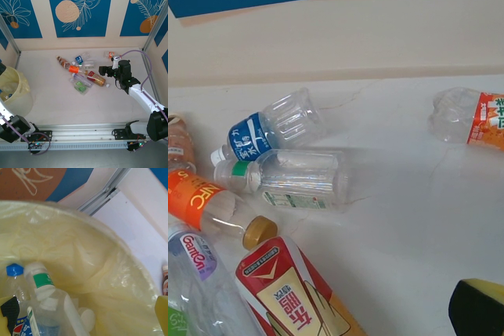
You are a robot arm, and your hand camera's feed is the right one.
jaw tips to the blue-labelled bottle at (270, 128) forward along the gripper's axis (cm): 30.6
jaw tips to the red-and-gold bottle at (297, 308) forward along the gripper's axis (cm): 10.0
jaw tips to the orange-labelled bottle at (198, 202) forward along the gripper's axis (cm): 22.4
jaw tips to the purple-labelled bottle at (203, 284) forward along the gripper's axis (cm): 14.4
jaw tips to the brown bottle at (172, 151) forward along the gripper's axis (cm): 30.9
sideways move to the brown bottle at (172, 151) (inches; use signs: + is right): -6.5
